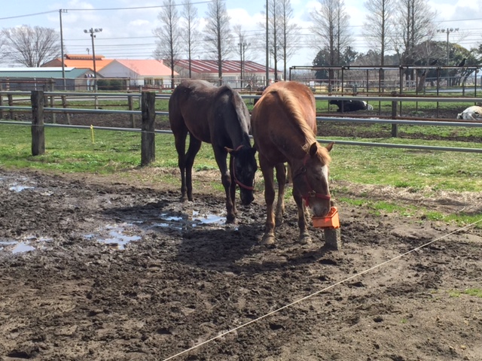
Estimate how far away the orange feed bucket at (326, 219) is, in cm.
471.9
